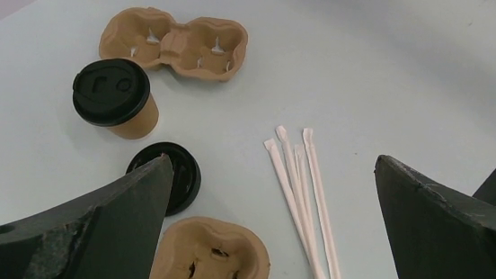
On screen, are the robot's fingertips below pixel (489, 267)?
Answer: No.
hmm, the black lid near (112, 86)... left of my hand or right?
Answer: Left.
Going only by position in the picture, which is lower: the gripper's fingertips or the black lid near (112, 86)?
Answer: The gripper's fingertips.
